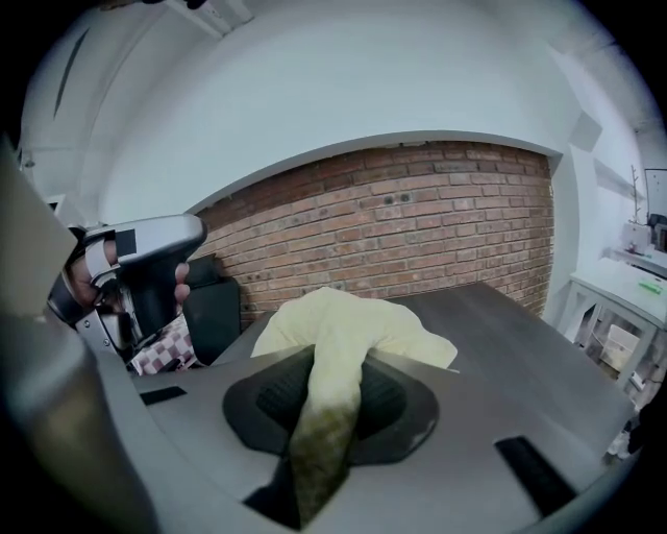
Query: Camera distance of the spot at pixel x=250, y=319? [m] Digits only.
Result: 0.892
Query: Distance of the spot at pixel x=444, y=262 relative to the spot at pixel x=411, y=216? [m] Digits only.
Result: 0.261
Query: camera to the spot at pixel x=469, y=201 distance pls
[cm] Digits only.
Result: 54.3
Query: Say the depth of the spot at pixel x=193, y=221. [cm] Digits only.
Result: 10.3
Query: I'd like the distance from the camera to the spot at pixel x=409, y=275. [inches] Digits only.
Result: 26.5
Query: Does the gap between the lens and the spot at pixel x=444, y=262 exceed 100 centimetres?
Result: No
